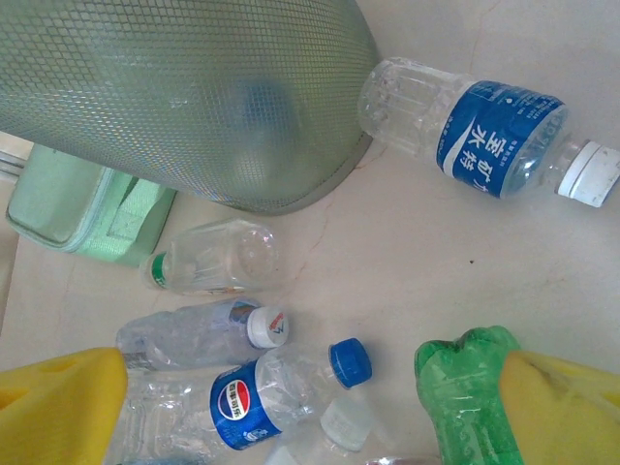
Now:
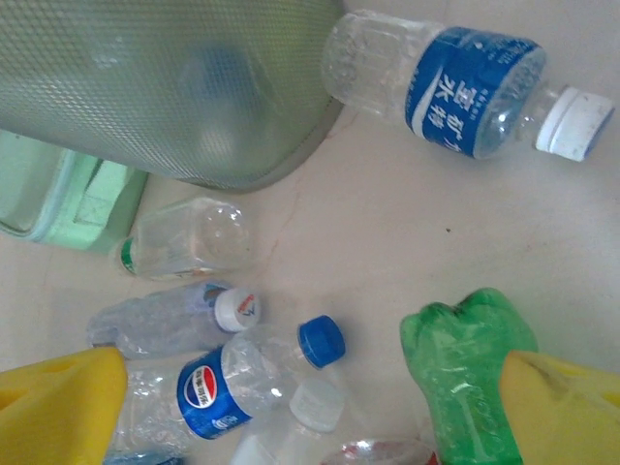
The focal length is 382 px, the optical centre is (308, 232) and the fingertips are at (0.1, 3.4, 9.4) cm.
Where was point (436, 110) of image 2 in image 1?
[468, 154]
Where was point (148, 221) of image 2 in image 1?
[184, 239]
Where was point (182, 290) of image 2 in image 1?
[214, 306]
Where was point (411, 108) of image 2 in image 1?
[443, 151]
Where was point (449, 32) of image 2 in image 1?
[481, 85]
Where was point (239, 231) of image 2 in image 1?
[270, 252]
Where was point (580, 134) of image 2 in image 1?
[600, 184]
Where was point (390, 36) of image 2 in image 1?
[426, 84]
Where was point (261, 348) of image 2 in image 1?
[292, 365]
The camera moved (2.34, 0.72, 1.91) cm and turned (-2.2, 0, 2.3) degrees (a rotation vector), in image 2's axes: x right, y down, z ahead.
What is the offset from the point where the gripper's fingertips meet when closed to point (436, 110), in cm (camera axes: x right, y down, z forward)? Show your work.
Same point in image 1: (468, 154)
Lens distortion: small
Without the rotation = (468, 154) rotated by (2.2, 0, -2.3) degrees = (466, 132)
Parallax in x = 466 - 436 = 30 px
Pixels from centre = 466 - 308 = 158 px
Depth = (focal length · move right - pixels from centre · move ahead) / parallax = (382 · 2.34 - 158 · 1.91) / 30 = (893.88 - 301.78) / 30 = 592.1 / 30 = 19.7 cm
Right of the camera = (x - centre x) · depth / focal length = (436 - 308) · 19.7 / 382 = 6.6 cm
Down from the camera = (y - centre y) · depth / focal length = (110 - 232) · 19.7 / 382 = -6.3 cm
From the fingertips = (right, down, depth) - fingertips = (6.6, -6.3, 19.7) - (0.1, 3.4, 9.4) = (6.5, -9.7, 10.3) cm
Is that point where the fingertips would close? no
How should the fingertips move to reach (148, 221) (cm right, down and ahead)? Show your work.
Same point in image 1: (184, 239)
Lens distortion: small
Without the rotation = (184, 239) rotated by (2.2, 0, -2.3) degrees = (184, 229)
Parallax in x = 184 - 148 = 36 px
Pixels from centre = 184 - 308 = -124 px
Depth = (focal length · move right - pixels from centre · move ahead) / parallax = (382 · 2.34 - (-124) · 1.91) / 36 = (893.88 - (-236.84)) / 36 = 1130.72 / 36 = 31.4 cm
Right of the camera = (x - centre x) · depth / focal length = (148 - 308) · 31.4 / 382 = -13.2 cm
Down from the camera = (y - centre y) · depth / focal length = (221 - 232) · 31.4 / 382 = -0.9 cm
From the fingertips = (right, down, depth) - fingertips = (-13.2, -0.9, 31.4) - (0.1, 3.4, 9.4) = (-13.3, -4.3, 22.0) cm
Is that point where the fingertips would close? no
